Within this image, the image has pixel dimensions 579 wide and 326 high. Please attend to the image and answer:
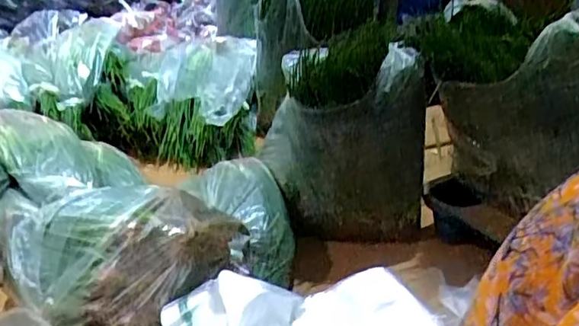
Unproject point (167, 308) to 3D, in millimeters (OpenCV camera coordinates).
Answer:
(-210, 249, 968)

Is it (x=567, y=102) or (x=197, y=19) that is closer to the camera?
(x=567, y=102)

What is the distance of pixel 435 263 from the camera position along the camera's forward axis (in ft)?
4.52

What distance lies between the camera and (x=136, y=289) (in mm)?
958

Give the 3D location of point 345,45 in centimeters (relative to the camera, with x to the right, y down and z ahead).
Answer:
(12.5, -26.3, 126.0)

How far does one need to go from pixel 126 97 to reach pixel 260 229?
80.1 centimetres

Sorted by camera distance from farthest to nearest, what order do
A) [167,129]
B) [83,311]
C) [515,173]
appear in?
[167,129] > [515,173] > [83,311]

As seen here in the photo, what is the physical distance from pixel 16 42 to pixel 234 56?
85.1 centimetres

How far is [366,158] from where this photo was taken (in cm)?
132.4

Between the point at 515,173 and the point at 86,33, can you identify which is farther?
the point at 86,33

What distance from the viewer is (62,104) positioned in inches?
69.78

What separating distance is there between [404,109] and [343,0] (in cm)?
64.3

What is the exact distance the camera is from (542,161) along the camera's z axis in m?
1.21

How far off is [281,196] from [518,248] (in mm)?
1038

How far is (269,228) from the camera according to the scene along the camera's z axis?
1233 mm

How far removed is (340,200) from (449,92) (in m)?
0.38

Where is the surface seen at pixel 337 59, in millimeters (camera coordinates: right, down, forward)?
(103, -224, 1224)

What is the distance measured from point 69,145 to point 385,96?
87.4 cm

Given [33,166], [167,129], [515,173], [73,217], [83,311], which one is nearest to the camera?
[83,311]

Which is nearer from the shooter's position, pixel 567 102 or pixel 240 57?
pixel 567 102

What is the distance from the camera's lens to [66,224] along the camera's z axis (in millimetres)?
1054

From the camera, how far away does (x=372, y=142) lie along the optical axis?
4.252 ft

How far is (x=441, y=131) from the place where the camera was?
1362 mm
